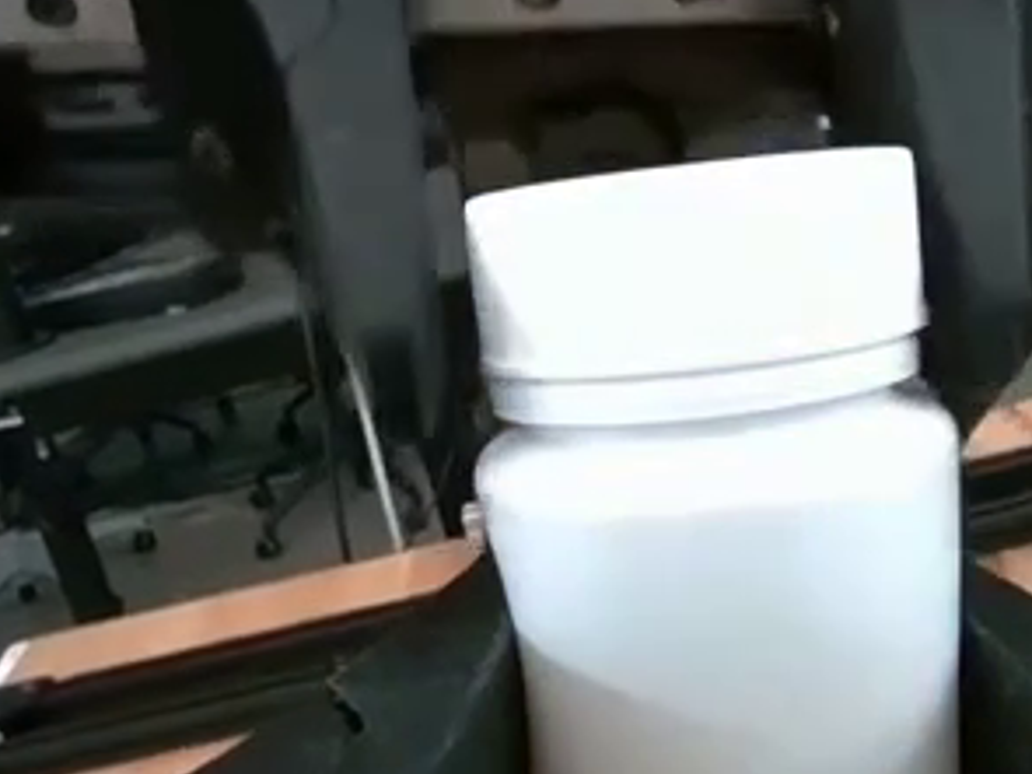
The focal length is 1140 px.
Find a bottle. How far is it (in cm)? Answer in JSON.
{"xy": [711, 471], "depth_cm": 7.8}
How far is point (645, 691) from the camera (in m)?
0.081
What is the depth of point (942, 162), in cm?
10.2
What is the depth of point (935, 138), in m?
0.102
